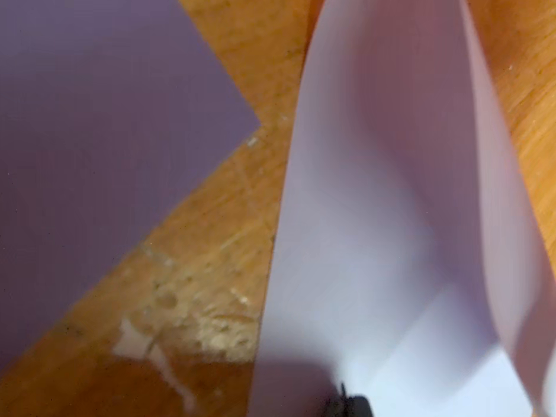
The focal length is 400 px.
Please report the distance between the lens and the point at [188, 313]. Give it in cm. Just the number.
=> 7.7
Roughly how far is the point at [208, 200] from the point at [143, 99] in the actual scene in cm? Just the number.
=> 1.9
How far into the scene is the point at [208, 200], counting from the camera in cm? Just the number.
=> 7.7
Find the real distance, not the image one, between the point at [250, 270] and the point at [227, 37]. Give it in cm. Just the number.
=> 4.3
